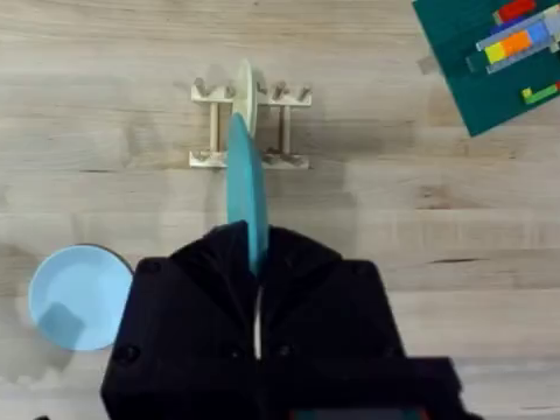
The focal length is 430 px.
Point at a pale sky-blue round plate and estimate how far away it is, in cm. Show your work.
Location: (79, 286)
Edges: (63, 346), (91, 245)
Size in the image = √((91 - 63)² + (346 - 245)²) = 105 px
Physical size ≈ 11.5 cm
Distance from the camera = focal length × physical size / size in the image = 430 × 11.5 / 105 = 47.1 cm
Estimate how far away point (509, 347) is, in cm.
48.0
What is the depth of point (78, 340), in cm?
46.0
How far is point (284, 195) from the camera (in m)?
0.465
